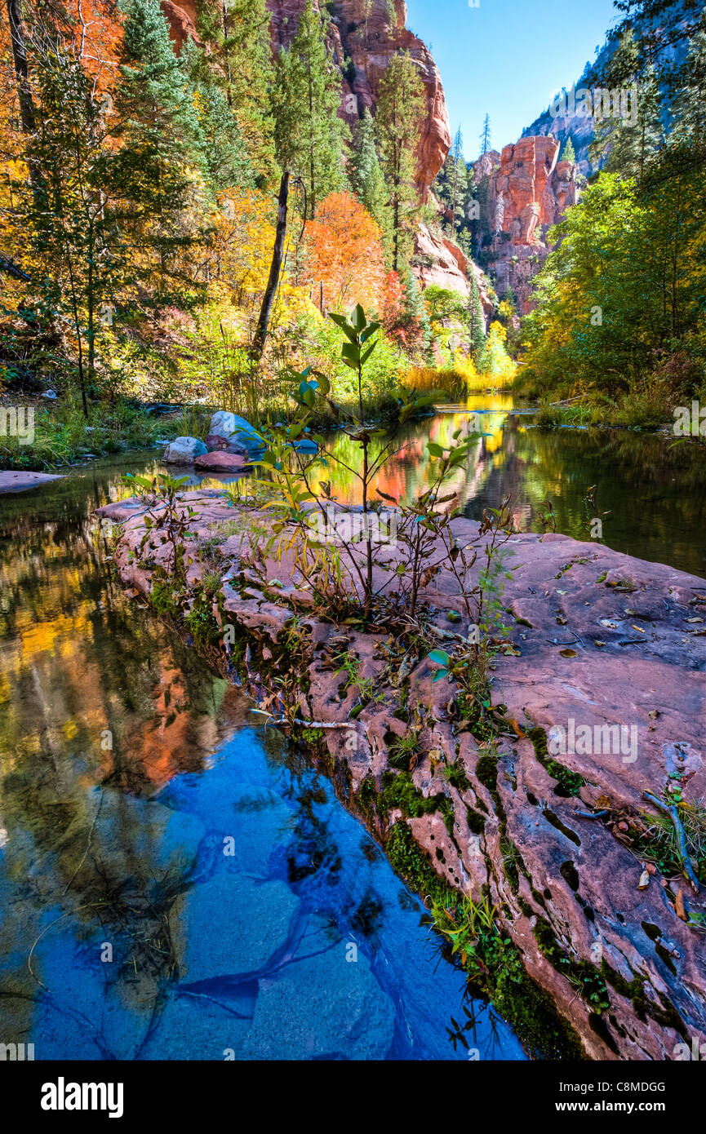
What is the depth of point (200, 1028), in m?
1.280
